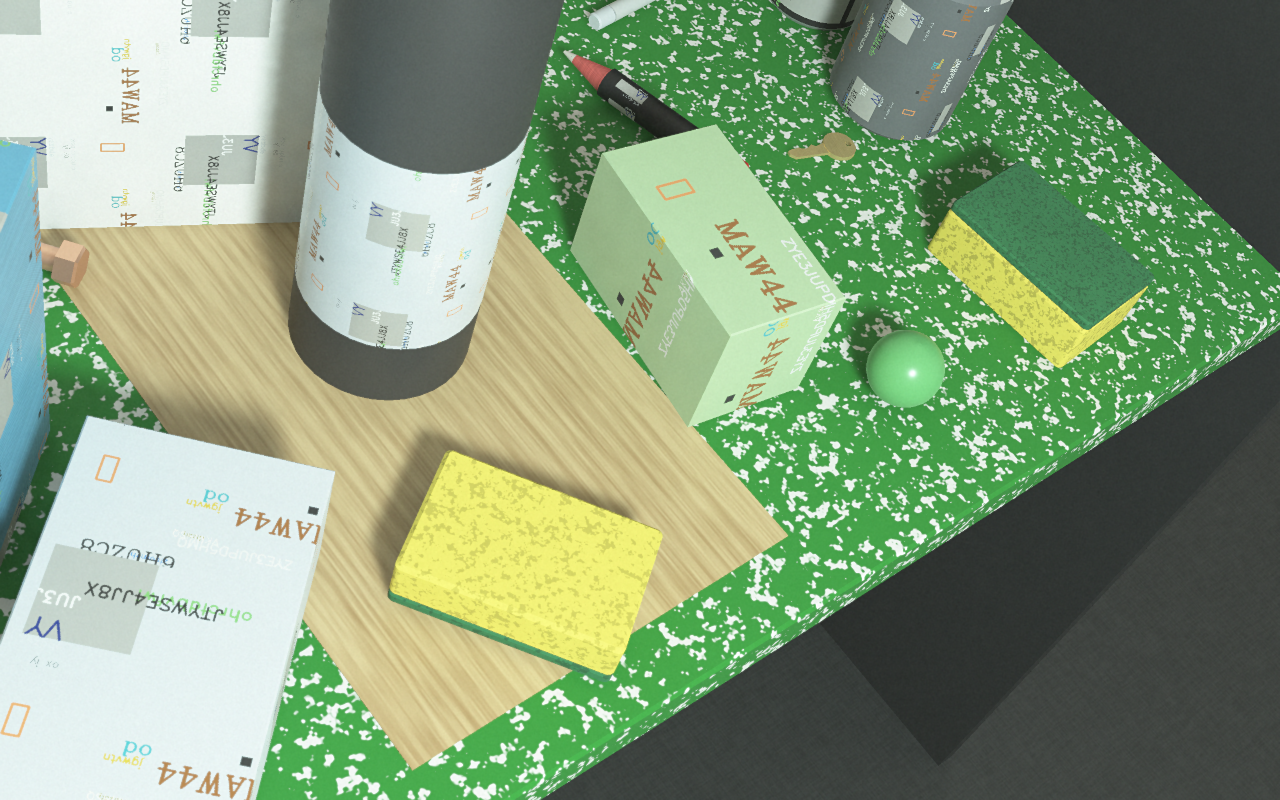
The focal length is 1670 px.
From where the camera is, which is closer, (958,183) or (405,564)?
(405,564)

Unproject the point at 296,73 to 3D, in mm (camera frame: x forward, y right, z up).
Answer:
(752, -155, 147)

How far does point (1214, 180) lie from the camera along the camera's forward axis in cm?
116.4

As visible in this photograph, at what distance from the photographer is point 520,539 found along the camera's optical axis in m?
0.723

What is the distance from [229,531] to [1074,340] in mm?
466

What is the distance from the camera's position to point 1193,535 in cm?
195.3

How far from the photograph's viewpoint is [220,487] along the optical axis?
2.168 feet

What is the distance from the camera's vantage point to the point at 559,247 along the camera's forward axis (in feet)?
2.854

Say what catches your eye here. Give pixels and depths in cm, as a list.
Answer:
- key (828, 147): 96.4 cm
- ball (905, 368): 83.3 cm

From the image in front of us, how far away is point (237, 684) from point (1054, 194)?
542mm

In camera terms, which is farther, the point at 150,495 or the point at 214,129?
the point at 214,129

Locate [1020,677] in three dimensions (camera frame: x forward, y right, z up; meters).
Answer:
(1.532, 0.350, -0.255)

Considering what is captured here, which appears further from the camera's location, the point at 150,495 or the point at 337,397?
the point at 337,397

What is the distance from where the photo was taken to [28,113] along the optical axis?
73.2 centimetres

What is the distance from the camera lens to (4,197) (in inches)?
22.67

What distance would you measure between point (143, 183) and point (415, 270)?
0.164 meters

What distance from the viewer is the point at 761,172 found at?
94.2 centimetres

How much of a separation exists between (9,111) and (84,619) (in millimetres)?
247
